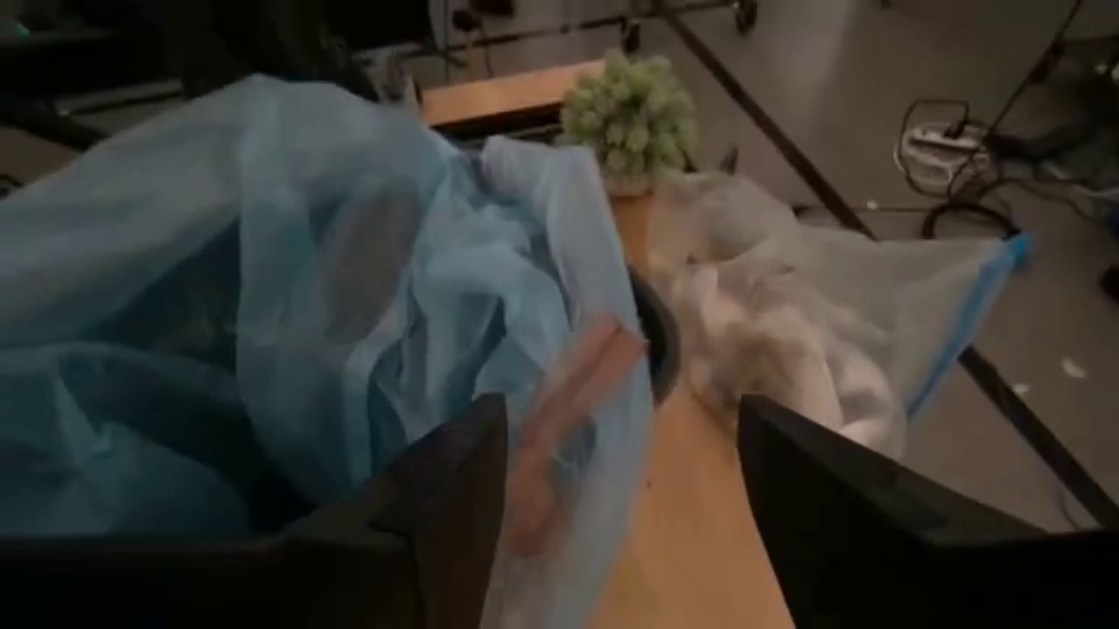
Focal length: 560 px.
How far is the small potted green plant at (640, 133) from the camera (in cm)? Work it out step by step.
Physical size ≈ 12.3 cm
Opposite edges: (593, 76), (671, 170)
Size in pixels = √((671 - 593)² + (170 - 76)²) = 122 px
Depth = focal length · physical size / size in pixels = 560 · 12.3 / 122 = 56.5 cm
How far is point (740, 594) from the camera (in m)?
0.405
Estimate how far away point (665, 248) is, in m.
0.539
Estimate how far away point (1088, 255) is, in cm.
183.0
